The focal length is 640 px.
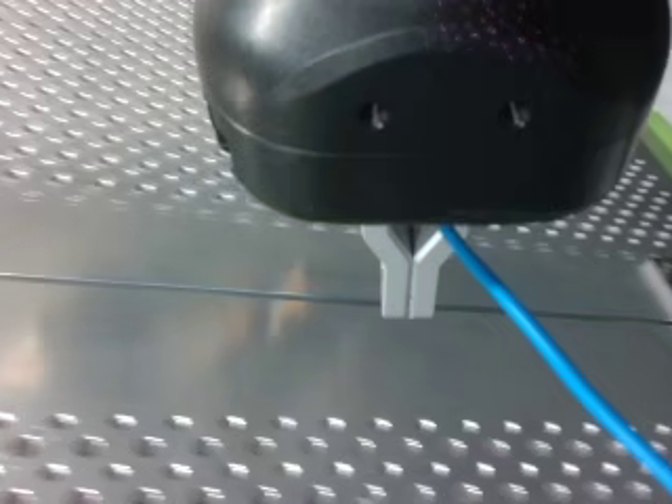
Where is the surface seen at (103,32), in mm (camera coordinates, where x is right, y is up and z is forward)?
(-157, 149, 447)

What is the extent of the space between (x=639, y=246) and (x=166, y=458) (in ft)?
1.051

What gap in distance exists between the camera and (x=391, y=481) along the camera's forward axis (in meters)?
0.242

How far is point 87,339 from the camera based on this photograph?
260 mm

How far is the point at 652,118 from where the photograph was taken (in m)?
0.565

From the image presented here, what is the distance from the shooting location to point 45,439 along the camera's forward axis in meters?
0.226

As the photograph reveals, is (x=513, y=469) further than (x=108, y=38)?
No

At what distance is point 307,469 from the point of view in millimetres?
239

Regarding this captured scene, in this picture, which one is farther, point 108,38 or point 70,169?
point 108,38

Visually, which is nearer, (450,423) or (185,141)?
(450,423)

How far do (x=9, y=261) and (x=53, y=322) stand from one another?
40 mm

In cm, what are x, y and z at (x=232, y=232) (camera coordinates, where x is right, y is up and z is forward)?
(-5.3, 1.0, 32.7)

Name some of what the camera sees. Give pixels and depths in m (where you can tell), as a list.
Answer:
- blue cable [559, 368]
- desk [120, 347]: 0.261 m

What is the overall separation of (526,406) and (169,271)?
0.174m

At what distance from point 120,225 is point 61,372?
0.288 feet

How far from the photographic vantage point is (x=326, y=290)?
311 mm

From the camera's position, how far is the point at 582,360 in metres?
0.316

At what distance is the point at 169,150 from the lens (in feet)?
1.199
